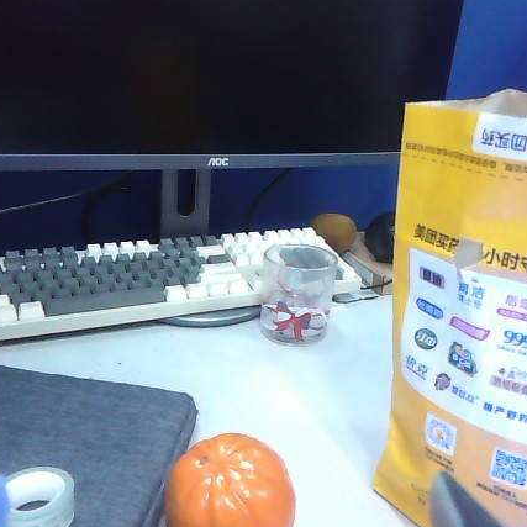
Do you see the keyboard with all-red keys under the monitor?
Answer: The keyboard under the monitor has white and dark grey keys, not red ones.
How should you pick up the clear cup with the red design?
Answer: Gently, by its sides, without squeezing hard.
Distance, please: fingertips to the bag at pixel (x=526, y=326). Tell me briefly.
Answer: That's about 22.2 centimetres.
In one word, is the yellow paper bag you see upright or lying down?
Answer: Upright
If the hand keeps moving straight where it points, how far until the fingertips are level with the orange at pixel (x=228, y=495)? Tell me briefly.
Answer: About 13.9 centimetres, forward only.
